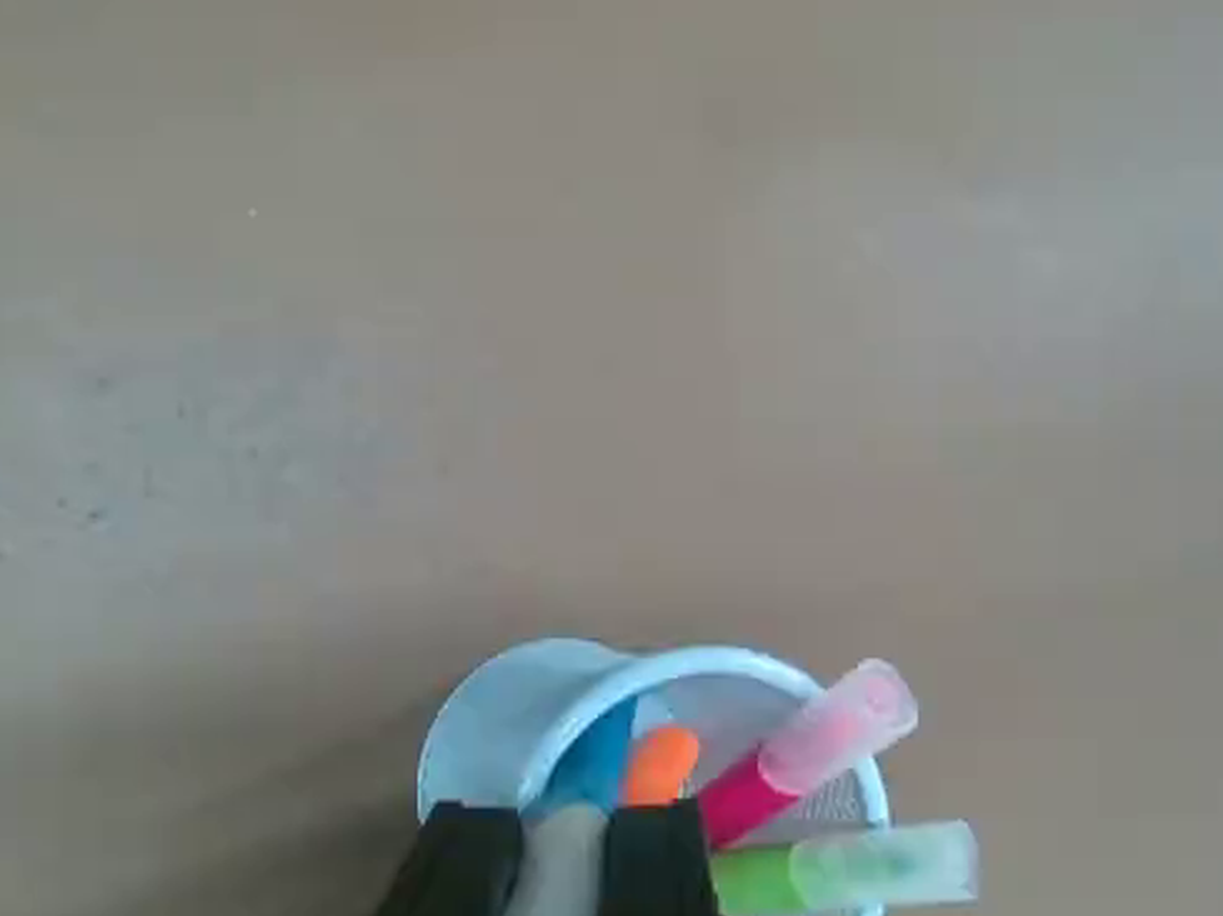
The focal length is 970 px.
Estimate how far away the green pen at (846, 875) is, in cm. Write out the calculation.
Physical size ≈ 1.5 cm
Endpoints: (842, 833), (850, 908)
Size in pixels = √((850 - 842)² + (908 - 833)²) = 75 px
Distance from the camera = focal length × physical size / size in pixels = 970 × 1.5 / 75 = 19.4 cm
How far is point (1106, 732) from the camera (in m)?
0.363
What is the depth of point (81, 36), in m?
0.241
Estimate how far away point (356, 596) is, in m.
0.261
